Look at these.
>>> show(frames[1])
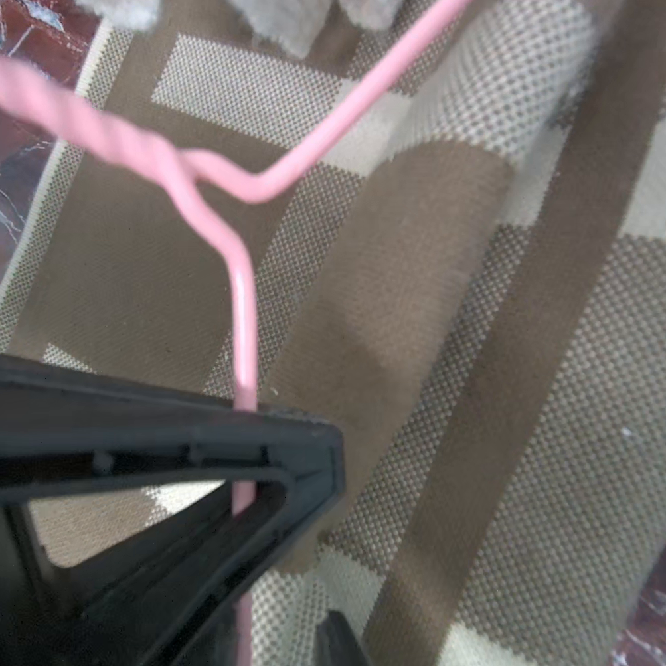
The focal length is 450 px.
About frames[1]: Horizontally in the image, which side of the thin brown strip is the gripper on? left
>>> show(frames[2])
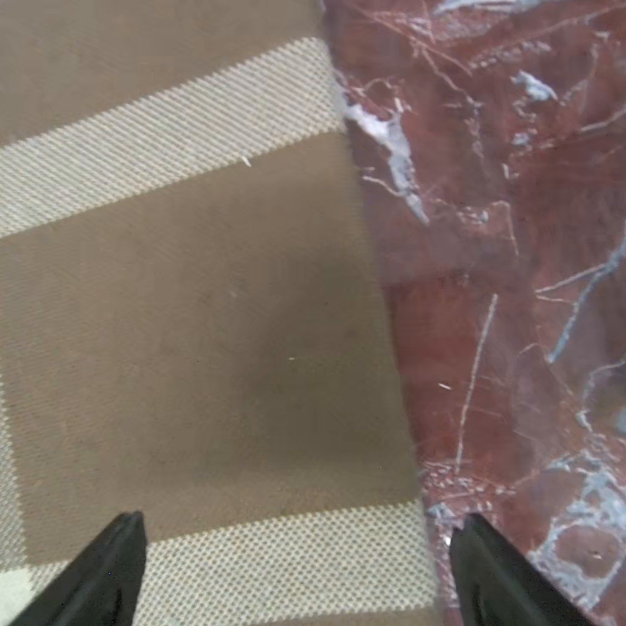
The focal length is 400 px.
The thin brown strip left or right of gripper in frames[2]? left
